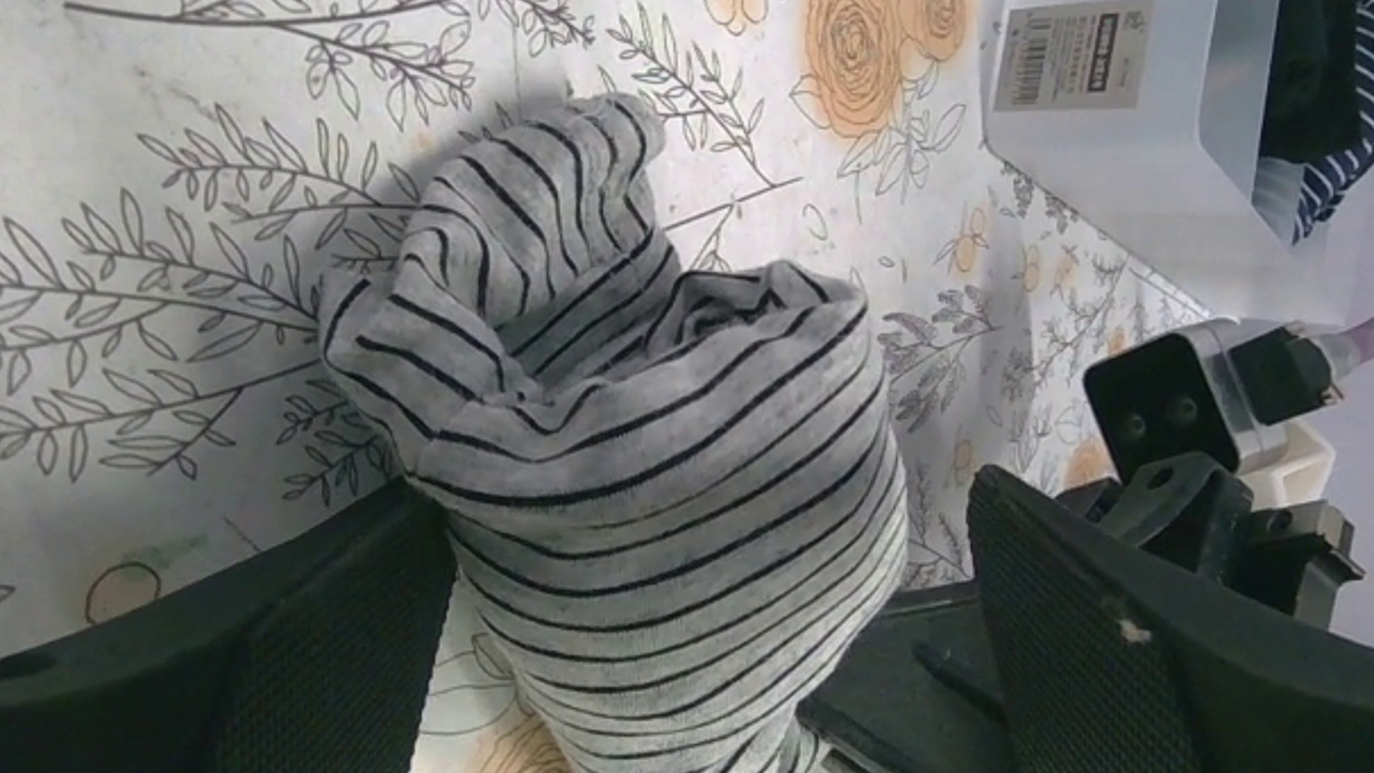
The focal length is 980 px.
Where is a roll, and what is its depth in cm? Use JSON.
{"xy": [649, 463], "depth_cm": 11.9}
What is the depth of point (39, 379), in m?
0.109
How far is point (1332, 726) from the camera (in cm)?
6.1
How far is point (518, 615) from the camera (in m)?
0.131
